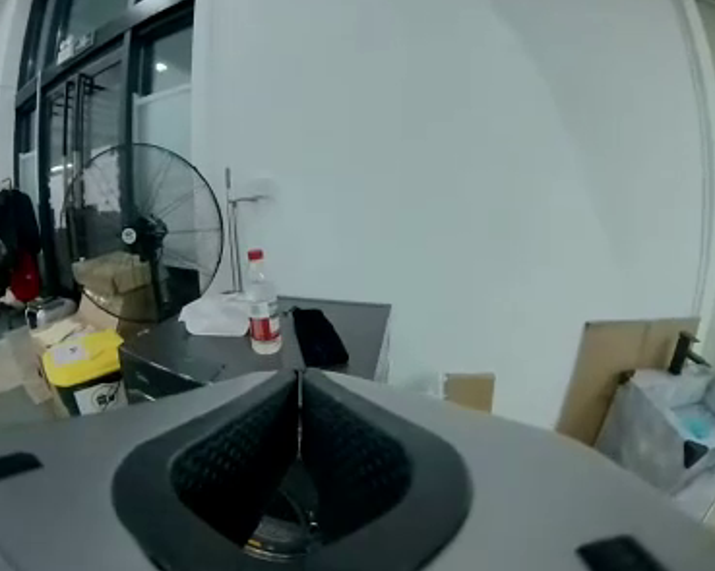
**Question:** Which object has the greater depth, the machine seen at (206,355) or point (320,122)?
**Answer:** point (320,122)

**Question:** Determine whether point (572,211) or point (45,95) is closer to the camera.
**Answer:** point (572,211)

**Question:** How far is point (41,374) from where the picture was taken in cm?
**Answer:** about 115.4 centimetres

